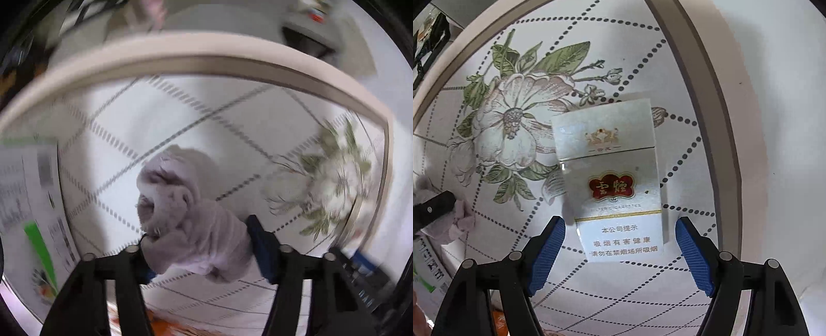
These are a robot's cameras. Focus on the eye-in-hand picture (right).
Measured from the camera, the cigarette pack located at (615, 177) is 14.6 cm away.
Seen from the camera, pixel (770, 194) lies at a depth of 15.7 cm.
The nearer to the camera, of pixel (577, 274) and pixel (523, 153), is pixel (523, 153).
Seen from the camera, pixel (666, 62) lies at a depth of 13.5 cm.
